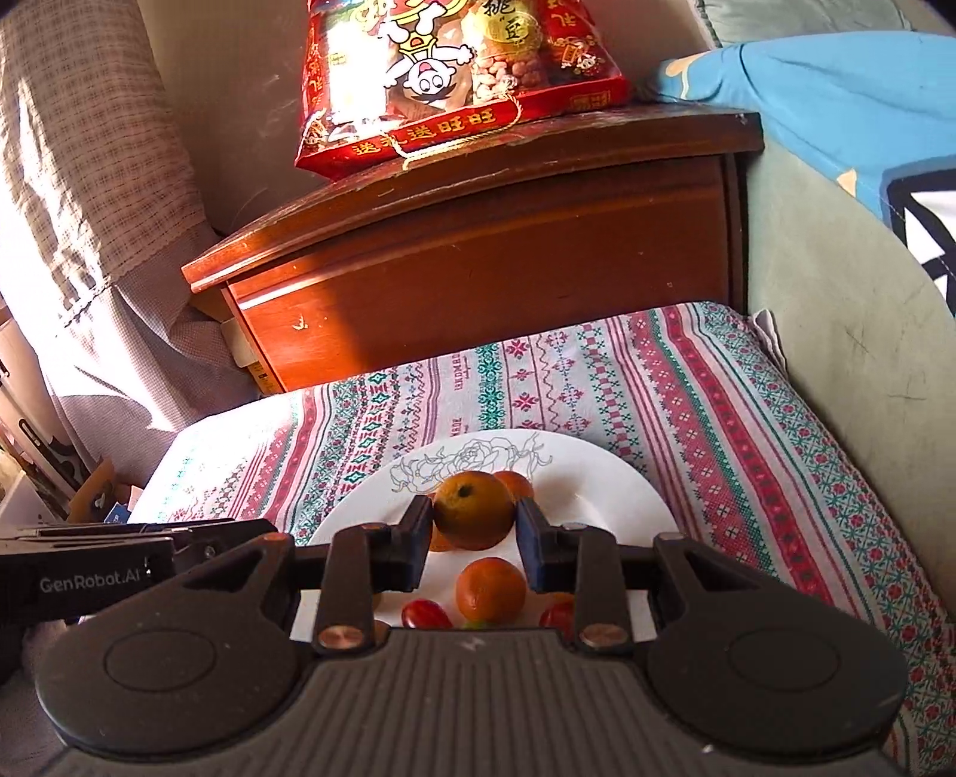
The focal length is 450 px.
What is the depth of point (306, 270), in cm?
34.6
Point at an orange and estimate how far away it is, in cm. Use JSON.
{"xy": [474, 508], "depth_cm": 13.9}
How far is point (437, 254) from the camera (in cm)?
32.8
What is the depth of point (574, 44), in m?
0.34
